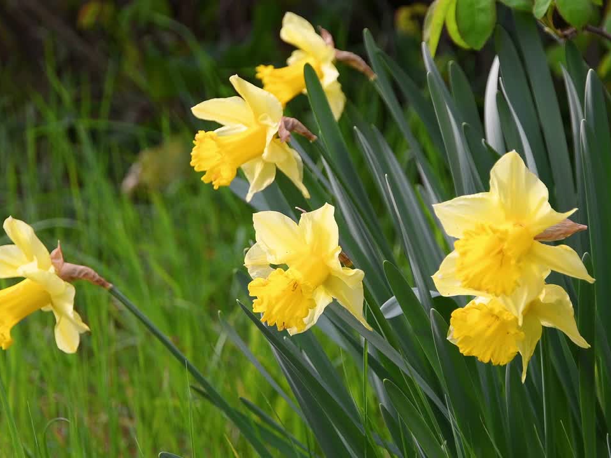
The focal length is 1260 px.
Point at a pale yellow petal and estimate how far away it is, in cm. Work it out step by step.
Position in the image: (520, 192)
Endpoints: (499, 159), (542, 229)
Span in the image = sqrt((542 - 499)**2 + (229 - 159)**2) = 82 px
Actual span ~ 3.9 cm
Distance from the camera = focal length * actual span / span in the image = 1260 * 3.9 / 82 = 59.9 cm
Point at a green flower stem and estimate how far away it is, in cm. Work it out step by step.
Position in the image: (194, 373)
Endpoints: (112, 286), (268, 454)
Span in the image = sqrt((268 - 112)**2 + (454 - 286)**2) = 229 px
Actual span ~ 13.3 cm
Distance from the camera = focal length * actual span / span in the image = 1260 * 13.3 / 229 = 73.2 cm
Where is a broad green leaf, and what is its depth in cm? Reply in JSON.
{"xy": [605, 249], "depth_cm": 67.6}
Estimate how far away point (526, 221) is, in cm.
59.2
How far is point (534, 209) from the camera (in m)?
0.591
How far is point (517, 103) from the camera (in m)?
0.770
